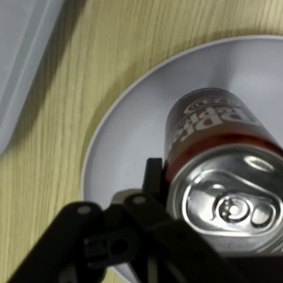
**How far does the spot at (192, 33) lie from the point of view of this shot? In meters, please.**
Close to 0.247 m.

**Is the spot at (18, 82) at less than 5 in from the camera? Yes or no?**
no

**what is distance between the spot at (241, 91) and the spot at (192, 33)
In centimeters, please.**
About 5.7 cm.

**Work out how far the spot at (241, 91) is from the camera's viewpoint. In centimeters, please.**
The spot at (241, 91) sits about 25.9 cm away.

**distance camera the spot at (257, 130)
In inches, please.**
I'd say 5.7 in.

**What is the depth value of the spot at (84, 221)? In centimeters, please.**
Roughly 11.0 cm from the viewpoint.

